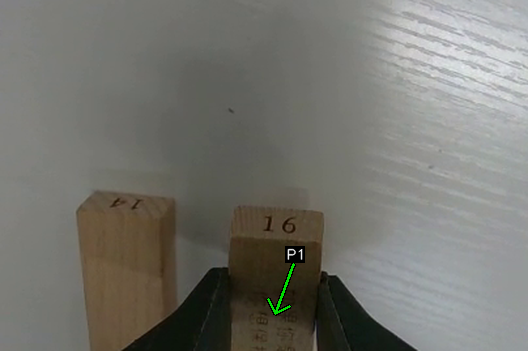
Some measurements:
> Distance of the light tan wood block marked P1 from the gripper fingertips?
approx. 0.5 inches
